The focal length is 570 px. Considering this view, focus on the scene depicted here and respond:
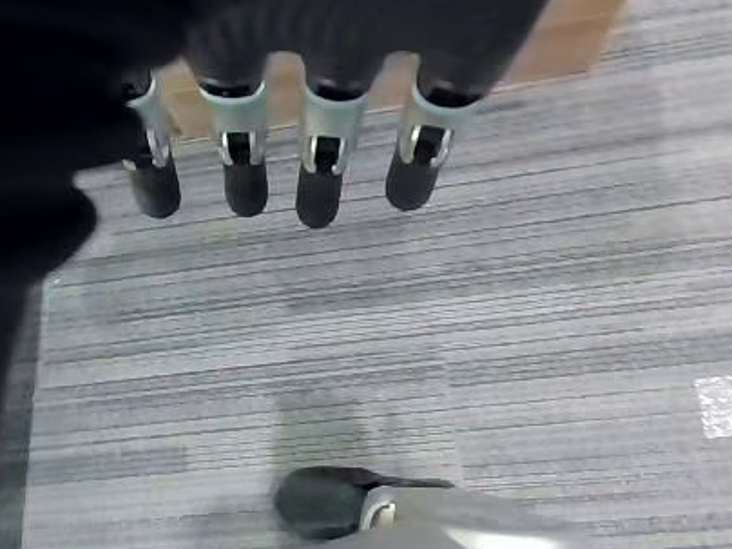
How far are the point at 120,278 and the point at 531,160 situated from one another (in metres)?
0.502

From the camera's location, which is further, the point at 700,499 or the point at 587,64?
the point at 587,64

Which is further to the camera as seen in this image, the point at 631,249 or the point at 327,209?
the point at 631,249

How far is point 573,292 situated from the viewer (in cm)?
64.4

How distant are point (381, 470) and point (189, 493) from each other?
0.211 m

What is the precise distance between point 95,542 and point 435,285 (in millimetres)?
475

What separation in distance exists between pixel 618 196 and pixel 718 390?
21.6 cm

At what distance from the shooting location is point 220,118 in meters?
0.145

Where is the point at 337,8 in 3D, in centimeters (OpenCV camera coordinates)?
(-0.5, -4.0, 8.8)

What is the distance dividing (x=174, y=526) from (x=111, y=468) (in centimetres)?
9.9

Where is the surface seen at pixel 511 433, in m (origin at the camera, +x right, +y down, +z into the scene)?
(0.143, 0.161, 0.604)

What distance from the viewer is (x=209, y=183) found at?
2.294ft

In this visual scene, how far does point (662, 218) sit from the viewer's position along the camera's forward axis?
667mm

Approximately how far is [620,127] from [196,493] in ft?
2.034

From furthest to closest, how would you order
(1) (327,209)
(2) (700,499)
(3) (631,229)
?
1. (3) (631,229)
2. (2) (700,499)
3. (1) (327,209)

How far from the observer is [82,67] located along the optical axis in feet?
0.210

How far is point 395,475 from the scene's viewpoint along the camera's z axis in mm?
597

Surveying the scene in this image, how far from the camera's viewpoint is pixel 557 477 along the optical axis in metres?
0.591

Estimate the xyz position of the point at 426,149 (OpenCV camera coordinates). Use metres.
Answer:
(0.018, -0.038, 0.180)

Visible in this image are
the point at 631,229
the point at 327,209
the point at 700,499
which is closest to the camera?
the point at 327,209

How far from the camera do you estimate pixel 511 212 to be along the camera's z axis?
67.4cm

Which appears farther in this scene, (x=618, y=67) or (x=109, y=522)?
(x=618, y=67)

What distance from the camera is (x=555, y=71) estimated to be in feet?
2.355
